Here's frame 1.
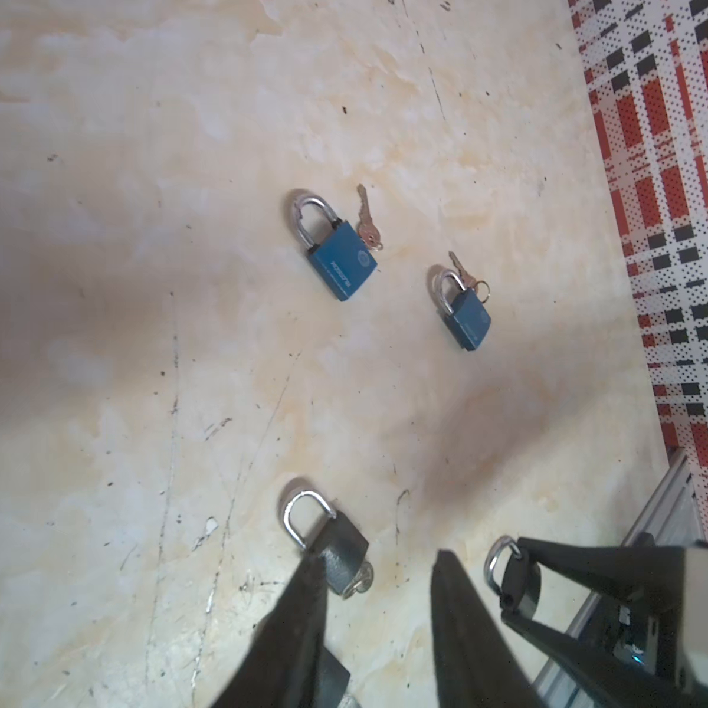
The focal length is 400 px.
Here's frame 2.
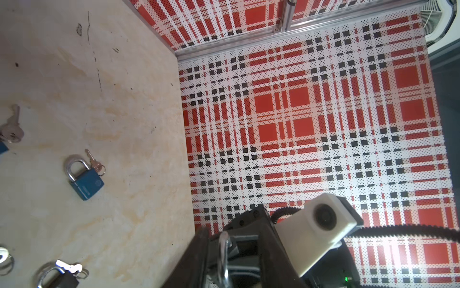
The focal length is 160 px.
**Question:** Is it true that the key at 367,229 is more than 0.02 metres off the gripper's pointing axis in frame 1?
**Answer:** Yes.

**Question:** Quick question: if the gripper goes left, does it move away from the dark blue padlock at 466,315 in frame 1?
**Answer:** Yes.

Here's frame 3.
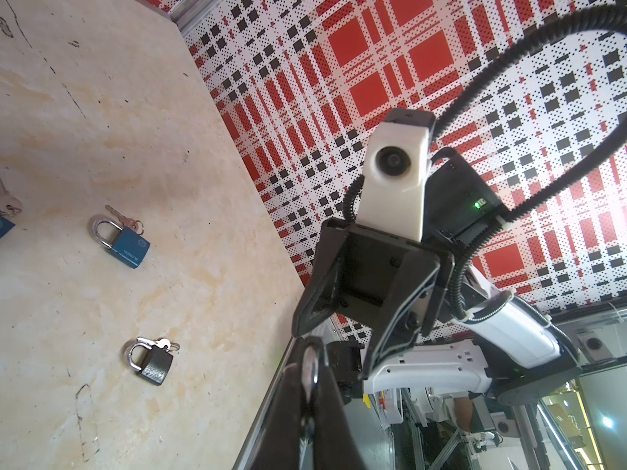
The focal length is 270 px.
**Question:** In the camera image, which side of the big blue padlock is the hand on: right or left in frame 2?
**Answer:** right

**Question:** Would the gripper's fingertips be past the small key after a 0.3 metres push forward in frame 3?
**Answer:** Yes.

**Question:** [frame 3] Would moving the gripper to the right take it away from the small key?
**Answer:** Yes.

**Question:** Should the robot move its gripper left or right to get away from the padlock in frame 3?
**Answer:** right

